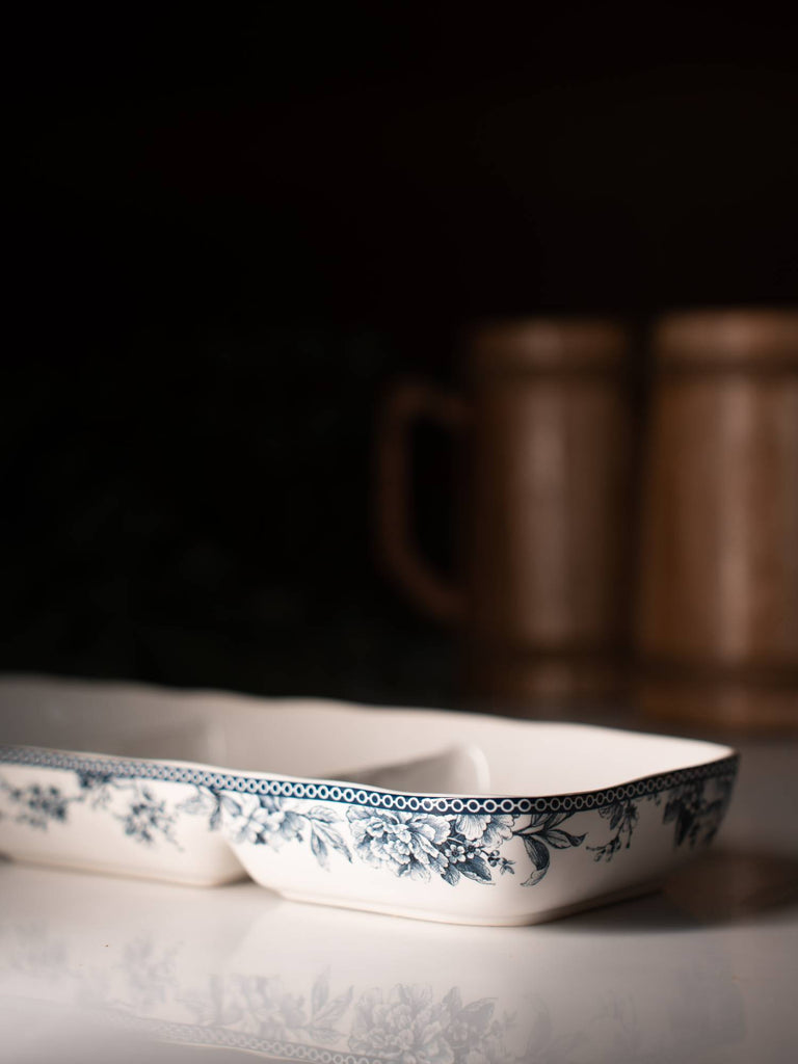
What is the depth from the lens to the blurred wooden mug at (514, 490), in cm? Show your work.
Edges: (534, 319), (517, 708)
True span parallel to the image plane ≈ 16.1 cm
Apparent span = sqrt((534 - 517)^2 + (708 - 319)^2) = 389 px
Focal length ≈ 2330 px
Depth = focal length * true span / apparent span = 2330 * 16.1 / 389 = 96.4 cm
